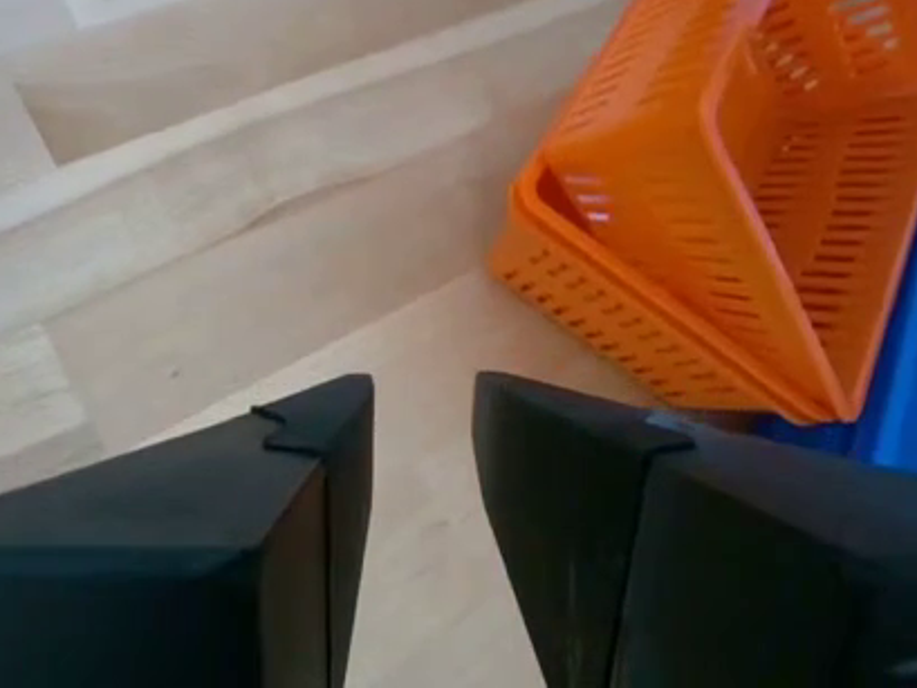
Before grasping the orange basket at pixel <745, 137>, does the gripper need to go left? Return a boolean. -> false
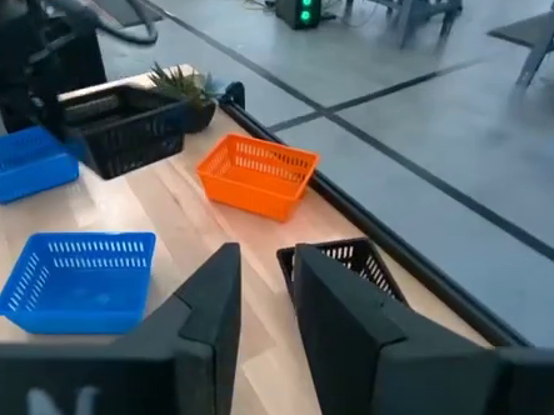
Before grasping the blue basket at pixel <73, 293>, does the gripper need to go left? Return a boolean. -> true
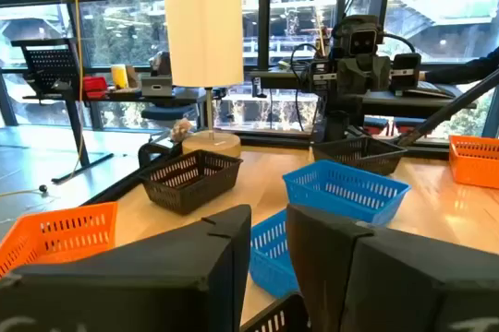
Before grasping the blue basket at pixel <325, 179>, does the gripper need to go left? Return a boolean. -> false
